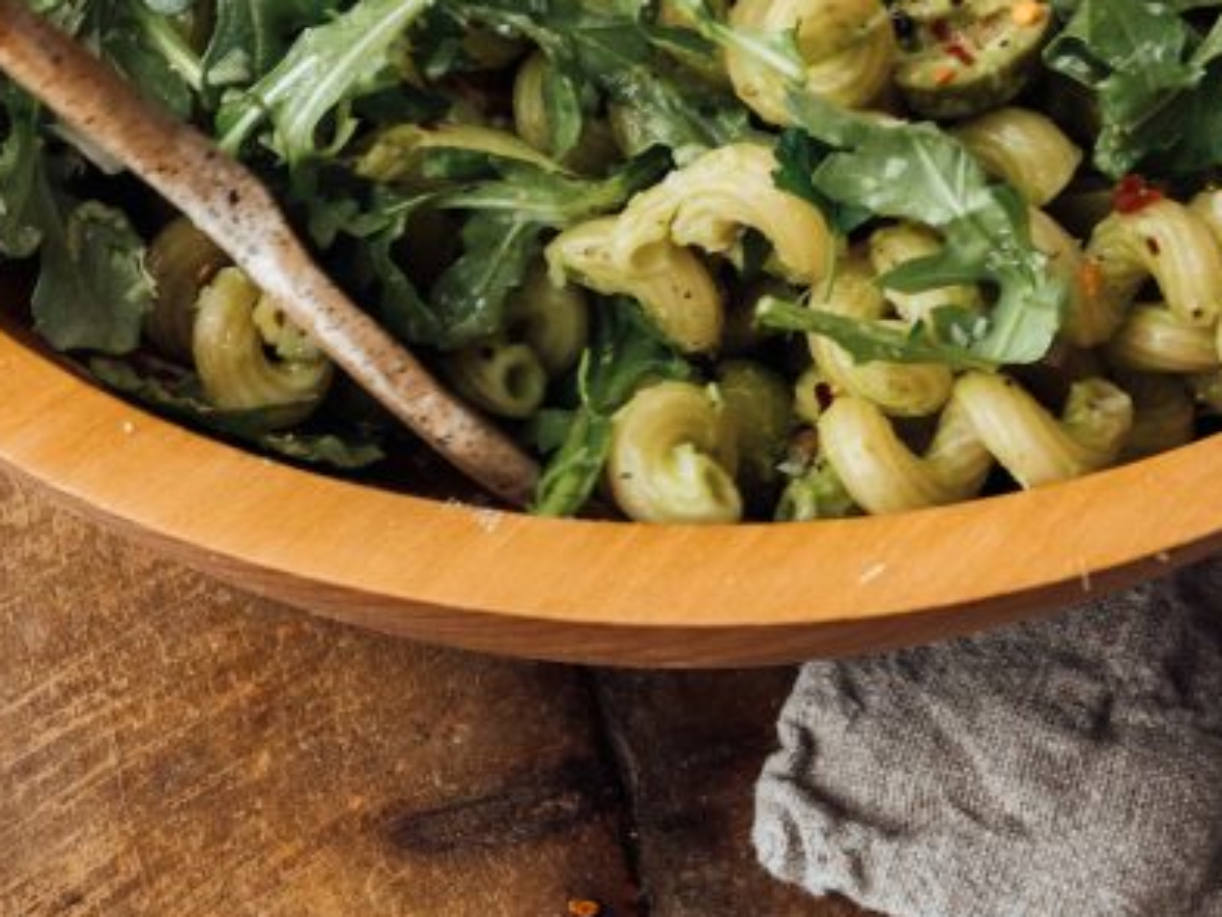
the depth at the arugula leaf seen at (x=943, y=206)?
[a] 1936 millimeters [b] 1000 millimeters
[b] 1000 millimeters
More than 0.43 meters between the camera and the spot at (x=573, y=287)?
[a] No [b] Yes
[b] Yes
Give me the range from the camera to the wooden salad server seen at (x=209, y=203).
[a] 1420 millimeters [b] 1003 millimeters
[b] 1003 millimeters
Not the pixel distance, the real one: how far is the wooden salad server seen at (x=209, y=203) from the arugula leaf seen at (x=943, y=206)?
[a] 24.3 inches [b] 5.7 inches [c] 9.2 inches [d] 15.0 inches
[b] 5.7 inches
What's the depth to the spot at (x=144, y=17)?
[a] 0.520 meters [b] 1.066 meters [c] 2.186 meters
[b] 1.066 meters
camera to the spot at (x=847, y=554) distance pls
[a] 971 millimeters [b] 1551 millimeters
[a] 971 millimeters
